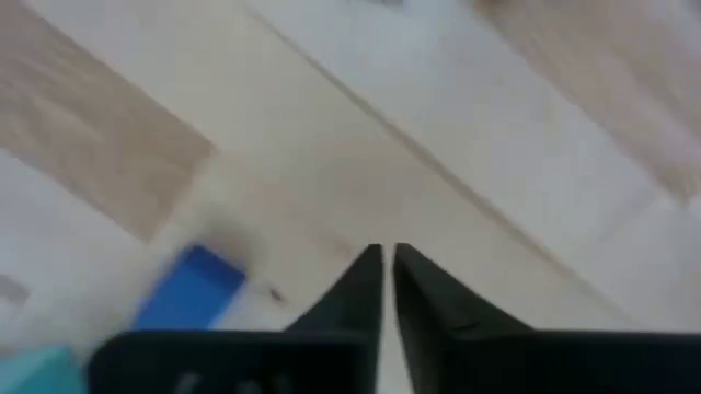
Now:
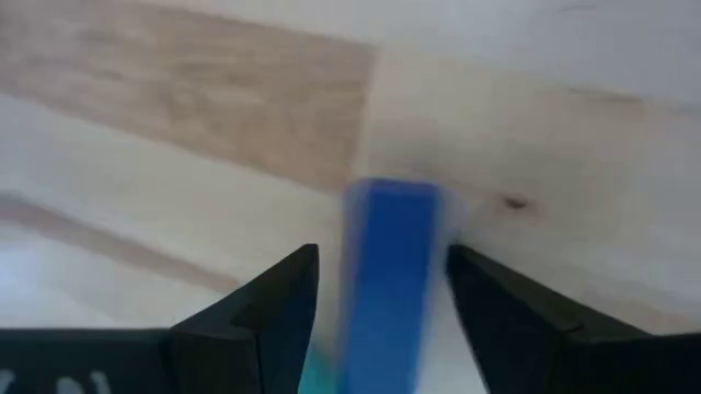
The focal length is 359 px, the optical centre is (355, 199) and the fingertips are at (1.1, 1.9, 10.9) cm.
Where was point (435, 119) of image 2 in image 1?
[243, 215]
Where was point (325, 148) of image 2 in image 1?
[149, 202]
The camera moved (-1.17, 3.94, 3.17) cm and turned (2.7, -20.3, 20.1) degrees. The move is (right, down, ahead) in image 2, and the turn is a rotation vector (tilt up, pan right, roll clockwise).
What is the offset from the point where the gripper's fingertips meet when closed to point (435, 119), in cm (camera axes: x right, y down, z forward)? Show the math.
In image 1: (243, 215)
Lens distortion: small
With the camera's turn undone = (243, 215) rotated by (-2.7, 20.3, -20.1) degrees = (386, 245)
Shift in y = 245 − 119 = 126 px
Pixels from centre = 245 − 199 = 46 px
Depth = (focal length × move down − pixels from centre × move ahead) / shift = (359 × 3.94 − 46 × 3.17) / 126 = (1414.46 − 145.82) / 126 = 1268.64 / 126 = 10.1 cm
Right of the camera = (x − centre x) × depth / focal length = (435 − 355) × 10.1 / 359 = 2.3 cm
Down from the camera = (y − centre y) × depth / focal length = (119 − 199) × 10.1 / 359 = -2.3 cm
Offset = (right, down, depth) − fingertips = (2.3, -2.3, 10.1) − (1.1, 1.9, 10.9) = (1.2, -4.2, -0.8) cm
Between the fingers? no
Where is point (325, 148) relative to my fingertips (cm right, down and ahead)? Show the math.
In image 1: (149, 202)
Lens distortion: small
With the camera's turn undone = (149, 202) rotated by (-2.7, 20.3, -20.1) degrees = (306, 259)
Shift in y = 259 − 148 = 111 px
Pixels from centre = 259 − 199 = 60 px
Depth = (focal length × move down − pixels from centre × move ahead) / shift = (359 × 3.94 − 60 × 3.17) / 111 = (1414.46 − 190.2) / 111 = 1224.26 / 111 = 11.0 cm
Right of the camera = (x − centre x) × depth / focal length = (325 − 355) × 11.0 / 359 = -0.9 cm
Down from the camera = (y − centre y) × depth / focal length = (148 − 199) × 11.0 / 359 = -1.6 cm
Offset = (right, down, depth) − fingertips = (-0.9, -1.6, 11.0) − (1.1, 1.9, 10.9) = (-2.0, -3.5, 0.1) cm
Between the fingers? no
